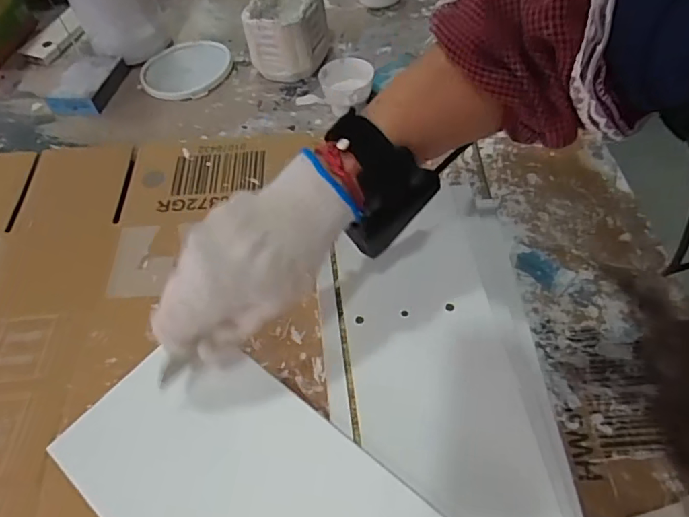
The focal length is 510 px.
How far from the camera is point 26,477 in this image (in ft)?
1.261

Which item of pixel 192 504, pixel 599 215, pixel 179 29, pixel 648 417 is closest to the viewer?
pixel 192 504

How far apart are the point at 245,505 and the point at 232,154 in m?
0.395

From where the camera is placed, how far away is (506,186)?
1.703 feet

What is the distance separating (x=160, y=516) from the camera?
0.274m

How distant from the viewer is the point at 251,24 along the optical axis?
2.005 ft

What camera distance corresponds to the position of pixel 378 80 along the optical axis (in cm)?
63.3

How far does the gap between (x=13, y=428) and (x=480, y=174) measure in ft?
1.557

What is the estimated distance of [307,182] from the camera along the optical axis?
28.9 cm

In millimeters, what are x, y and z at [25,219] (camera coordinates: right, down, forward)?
(-336, -41, 538)

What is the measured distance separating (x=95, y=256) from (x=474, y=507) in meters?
0.415

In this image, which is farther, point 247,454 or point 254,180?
point 254,180

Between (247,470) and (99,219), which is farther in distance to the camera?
(99,219)

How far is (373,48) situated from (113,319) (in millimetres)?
490

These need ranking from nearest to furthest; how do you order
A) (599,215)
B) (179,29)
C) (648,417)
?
(648,417) → (599,215) → (179,29)

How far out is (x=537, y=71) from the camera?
27.7 cm

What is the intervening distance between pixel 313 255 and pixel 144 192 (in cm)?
33.7

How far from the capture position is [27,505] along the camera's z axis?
0.371 metres

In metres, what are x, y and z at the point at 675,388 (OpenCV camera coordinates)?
(0.247, 0.097, 0.381)

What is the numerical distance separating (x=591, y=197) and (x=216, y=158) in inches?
15.53

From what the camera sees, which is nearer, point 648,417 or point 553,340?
point 648,417

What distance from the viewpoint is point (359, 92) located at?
0.574 metres

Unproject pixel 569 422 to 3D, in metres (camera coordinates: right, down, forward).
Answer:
(0.165, 0.120, 0.374)
